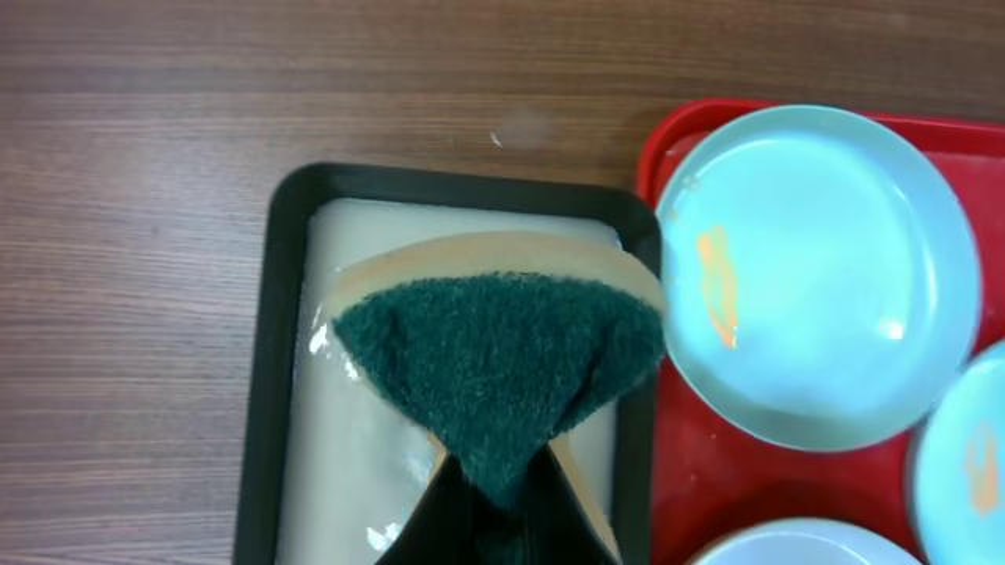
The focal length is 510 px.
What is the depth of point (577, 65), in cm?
29.7
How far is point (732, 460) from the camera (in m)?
0.28
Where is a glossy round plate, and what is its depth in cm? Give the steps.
Pixel: (822, 272)
Edges: (809, 106), (832, 449)
Span in the image = sqrt((832 - 809)**2 + (449 - 106)**2) = 344 px
Real span ~ 18.9 cm
Distance = focal length * real span / span in the image = 510 * 18.9 / 344 = 28.0 cm
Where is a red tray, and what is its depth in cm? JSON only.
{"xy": [734, 481], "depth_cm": 27.7}
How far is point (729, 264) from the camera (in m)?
0.29
